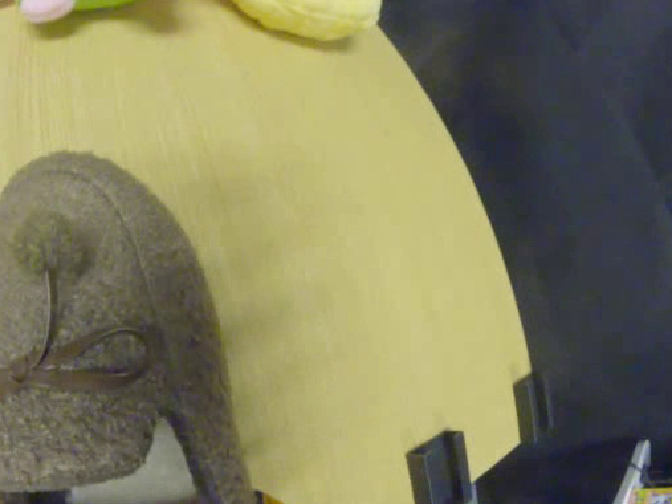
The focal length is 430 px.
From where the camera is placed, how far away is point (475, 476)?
0.314m

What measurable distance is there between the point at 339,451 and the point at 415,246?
0.671 ft

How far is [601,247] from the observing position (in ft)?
2.479

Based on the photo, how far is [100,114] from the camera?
0.255m

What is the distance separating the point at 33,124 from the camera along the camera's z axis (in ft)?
0.734

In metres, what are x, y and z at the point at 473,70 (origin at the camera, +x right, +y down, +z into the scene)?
(0.330, -0.488, 0.888)

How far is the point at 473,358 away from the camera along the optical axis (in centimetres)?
36.1

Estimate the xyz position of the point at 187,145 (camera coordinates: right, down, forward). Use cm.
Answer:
(-9.8, -8.9, 28.4)

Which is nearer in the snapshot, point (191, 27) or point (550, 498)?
point (191, 27)

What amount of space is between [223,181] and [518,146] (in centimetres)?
76.7

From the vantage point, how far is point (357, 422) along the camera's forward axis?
264mm

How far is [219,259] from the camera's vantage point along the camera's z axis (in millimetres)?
258

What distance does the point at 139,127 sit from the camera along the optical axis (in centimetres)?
26.8

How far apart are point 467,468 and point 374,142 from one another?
0.336 m

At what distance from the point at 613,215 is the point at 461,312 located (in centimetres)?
58.3

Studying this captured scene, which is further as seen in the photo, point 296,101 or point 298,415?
point 296,101
